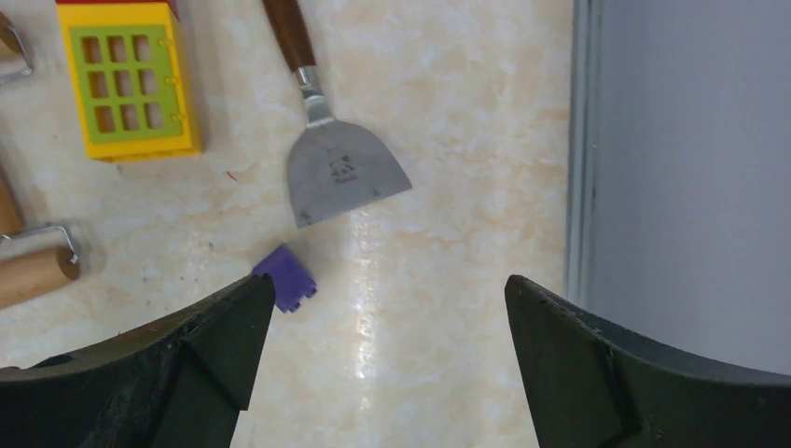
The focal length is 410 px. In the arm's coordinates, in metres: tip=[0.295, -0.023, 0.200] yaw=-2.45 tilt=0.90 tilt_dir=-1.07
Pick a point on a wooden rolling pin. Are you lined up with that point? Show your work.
Wooden rolling pin: at (36, 273)
Going straight down, the gripper lands at: (334, 253)
Error right in the picture ~ -0.194 m
Error up in the picture ~ -0.010 m
Picture right, in the arm's axes = (cos(yaw), sin(yaw)) = (cos(-2.45), sin(-2.45)) = (-0.770, -0.638)
Picture up, in the arm's axes = (-sin(yaw), cos(yaw)) = (0.638, -0.770)
Move = error right * picture right + error up * picture up = -0.194 * (-0.770, -0.638) + (-0.010) * (0.638, -0.770) = (0.143, 0.131) m
Goal = tip + move = (0.295, -0.023) + (0.143, 0.131) = (0.438, 0.108) m
Distance to move = sqrt(0.143**2 + 0.131**2) = 0.194 m
Lined up (within 0.02 m)? 0.194 >= 0.02, so no
